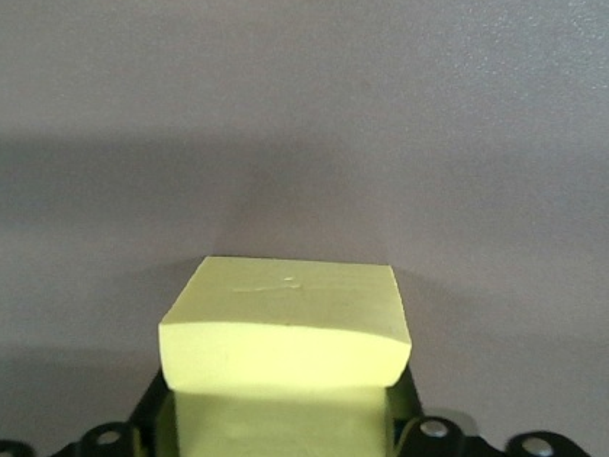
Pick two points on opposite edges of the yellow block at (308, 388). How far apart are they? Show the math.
Actual size ≈ 5.1 cm
Opposite edges: (173, 388), (383, 388)
Size in the image = 383 − 173 = 210 px
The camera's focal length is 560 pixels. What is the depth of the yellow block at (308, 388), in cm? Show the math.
Depth = focal length × actual size ÷ size in the image = 560 × 5.1 ÷ 210 = 13.6 cm
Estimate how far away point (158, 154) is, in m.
0.19
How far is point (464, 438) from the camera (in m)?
0.11
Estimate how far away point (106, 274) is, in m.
0.19
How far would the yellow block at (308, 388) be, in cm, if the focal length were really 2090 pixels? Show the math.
Depth = focal length × actual size ÷ size in the image = 2090 × 5.1 ÷ 210 = 50.8 cm
